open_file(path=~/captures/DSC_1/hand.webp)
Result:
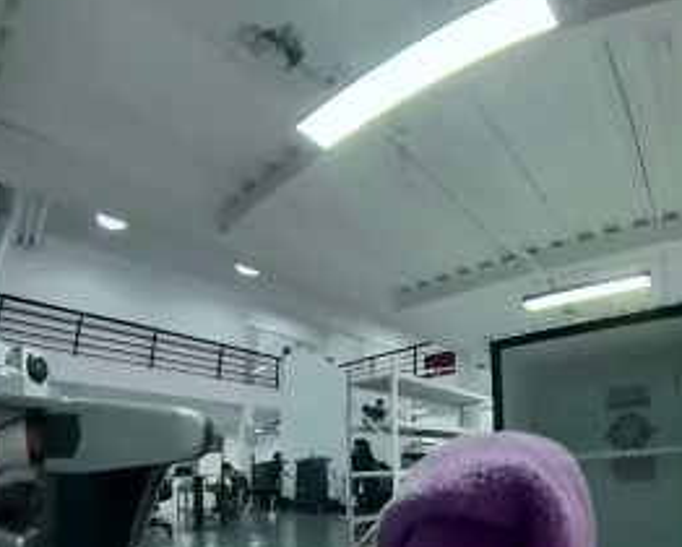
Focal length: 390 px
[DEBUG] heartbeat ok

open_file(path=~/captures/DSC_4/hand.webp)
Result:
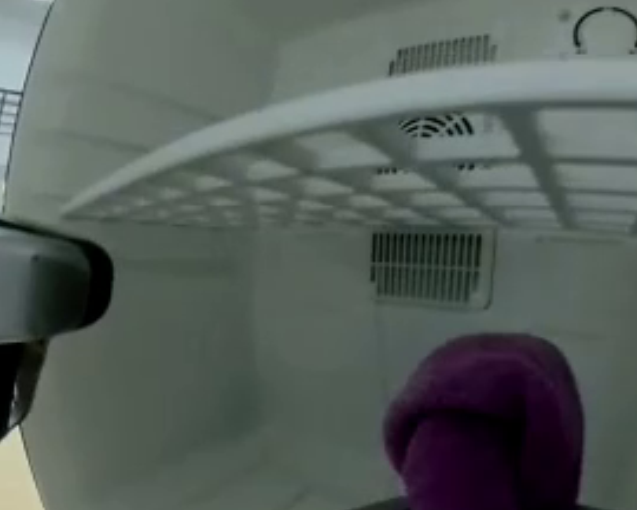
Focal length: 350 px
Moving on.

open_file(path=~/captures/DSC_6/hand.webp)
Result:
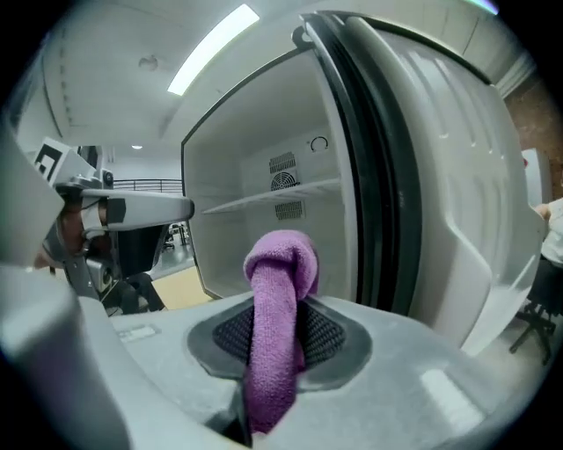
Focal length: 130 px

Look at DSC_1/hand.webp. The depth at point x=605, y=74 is 1.73 metres.
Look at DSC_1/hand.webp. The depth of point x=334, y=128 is 1.99 metres.
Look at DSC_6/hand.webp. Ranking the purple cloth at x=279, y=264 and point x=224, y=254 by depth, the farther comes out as point x=224, y=254.
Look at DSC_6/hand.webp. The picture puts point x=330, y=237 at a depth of 0.34 metres.
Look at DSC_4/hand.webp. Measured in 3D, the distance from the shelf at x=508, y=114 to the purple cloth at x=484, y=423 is 0.06 metres.
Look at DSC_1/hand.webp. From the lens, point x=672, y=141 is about 1.91 metres away.
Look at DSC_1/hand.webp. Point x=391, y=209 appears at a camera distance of 3.04 metres.
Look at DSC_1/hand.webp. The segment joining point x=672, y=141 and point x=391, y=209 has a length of 1.94 metres.
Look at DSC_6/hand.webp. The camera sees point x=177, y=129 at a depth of 1.81 metres.
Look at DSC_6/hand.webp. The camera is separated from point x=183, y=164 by 0.29 metres.
